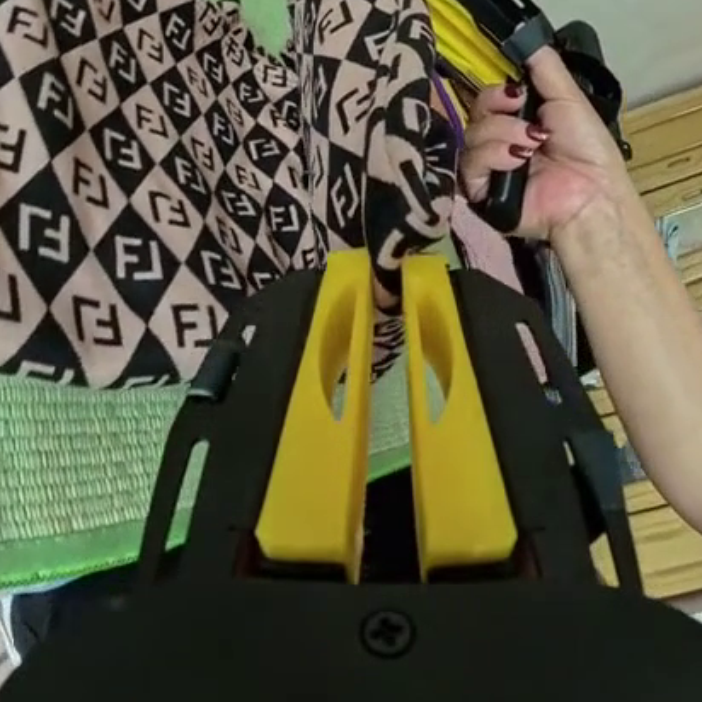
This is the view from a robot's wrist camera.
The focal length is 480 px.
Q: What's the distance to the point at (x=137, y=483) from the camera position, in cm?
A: Estimated at 22.2cm.
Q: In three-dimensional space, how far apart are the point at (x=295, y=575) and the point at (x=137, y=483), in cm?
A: About 18.3cm apart.
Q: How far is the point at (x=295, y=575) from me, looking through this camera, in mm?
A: Depth: 69mm.
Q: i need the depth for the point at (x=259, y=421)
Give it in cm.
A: I'd say 8.3cm.
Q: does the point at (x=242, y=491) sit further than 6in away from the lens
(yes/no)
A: No.
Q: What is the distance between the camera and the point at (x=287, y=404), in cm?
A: 8.7cm.
